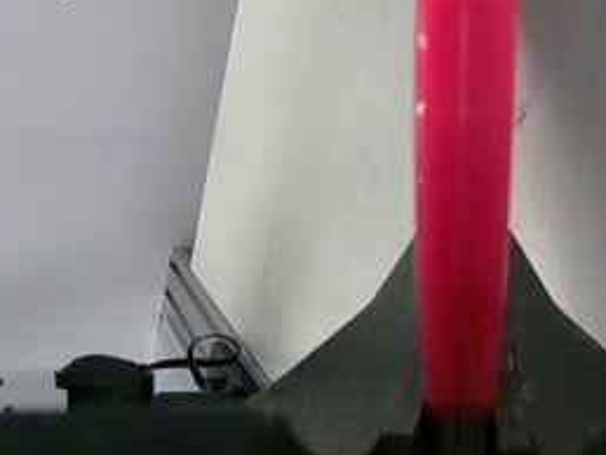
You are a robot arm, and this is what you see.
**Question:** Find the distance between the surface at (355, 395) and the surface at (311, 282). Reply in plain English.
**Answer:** Approximately 54.0 cm.

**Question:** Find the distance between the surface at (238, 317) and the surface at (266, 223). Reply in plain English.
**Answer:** Approximately 9.2 cm.

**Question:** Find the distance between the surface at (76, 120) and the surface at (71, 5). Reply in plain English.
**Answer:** Approximately 10.5 cm.

